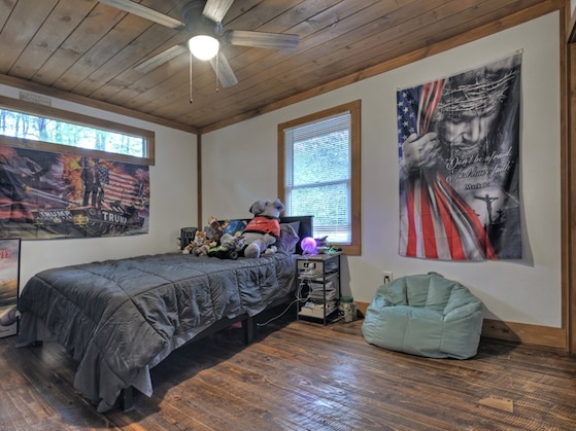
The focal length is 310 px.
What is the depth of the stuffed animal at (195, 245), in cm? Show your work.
Edges: (202, 231), (184, 254)
Physical span ≈ 32.3 cm
Apparent span = sqrt((202 - 184)^2 + (254 - 231)^2) = 29 px
Distance = focal length * physical span / apparent span = 310 * 32.3 / 29 = 345.3 cm
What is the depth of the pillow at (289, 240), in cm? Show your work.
Edges: (293, 222), (288, 255)
Physical span ≈ 35.6 cm
Apparent span = sqrt((293 - 288)^2 + (255 - 222)^2) = 33 px
Distance = focal length * physical span / apparent span = 310 * 35.6 / 33 = 334.4 cm
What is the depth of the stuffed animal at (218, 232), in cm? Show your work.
Edges: (217, 219), (208, 242)
Physical span ≈ 28.7 cm
Apparent span = sqrt((217 - 208)^2 + (242 - 219)^2) = 25 px
Distance = focal length * physical span / apparent span = 310 * 28.7 / 25 = 355.9 cm
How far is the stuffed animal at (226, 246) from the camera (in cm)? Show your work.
Edges: (208, 250), (243, 250)
Physical span ≈ 34.0 cm
Apparent span = 243 - 208 = 35 px
Distance = focal length * physical span / apparent span = 310 * 34.0 / 35 = 301.1 cm
